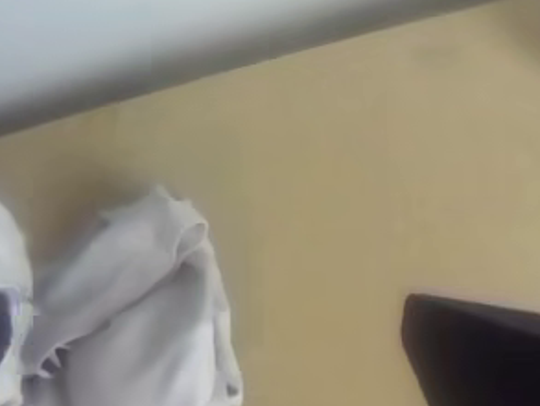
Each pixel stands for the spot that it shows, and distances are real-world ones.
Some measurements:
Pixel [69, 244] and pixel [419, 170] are 0.289 m apart.
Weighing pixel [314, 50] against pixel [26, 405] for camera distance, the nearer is pixel [26, 405].
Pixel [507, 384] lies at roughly 0.079 m from the camera.
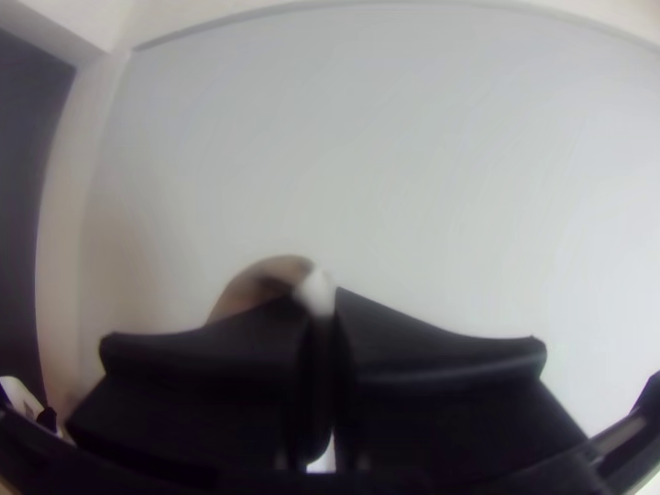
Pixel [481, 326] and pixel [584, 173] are 0.348 m apart.
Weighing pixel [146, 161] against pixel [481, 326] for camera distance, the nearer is pixel [481, 326].
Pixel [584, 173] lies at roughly 0.436 m from the camera.
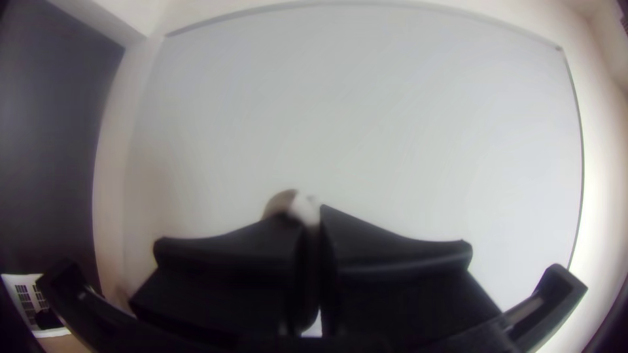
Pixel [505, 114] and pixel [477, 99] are 0.101 m apart.
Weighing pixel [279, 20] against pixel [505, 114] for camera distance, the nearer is pixel [505, 114].
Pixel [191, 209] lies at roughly 0.628 m from the camera.
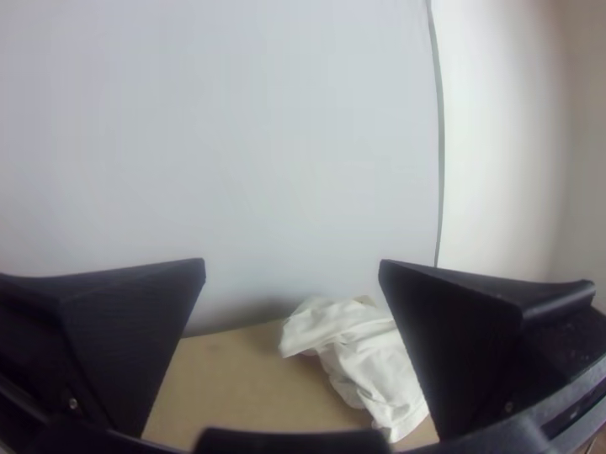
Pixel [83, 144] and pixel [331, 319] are 0.551 m apart.
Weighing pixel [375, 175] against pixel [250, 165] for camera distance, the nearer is pixel [250, 165].
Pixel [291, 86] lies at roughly 0.507 m from the camera.
